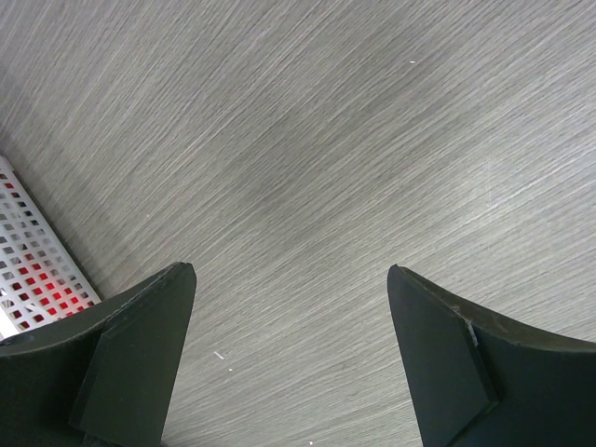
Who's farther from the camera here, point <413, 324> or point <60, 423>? point <413, 324>
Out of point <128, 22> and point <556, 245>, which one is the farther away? point <128, 22>
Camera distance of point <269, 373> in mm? 334mm
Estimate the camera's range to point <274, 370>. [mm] 331mm
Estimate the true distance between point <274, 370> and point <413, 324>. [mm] 243mm
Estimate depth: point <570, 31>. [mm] 197mm
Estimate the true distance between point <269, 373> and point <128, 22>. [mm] 316mm
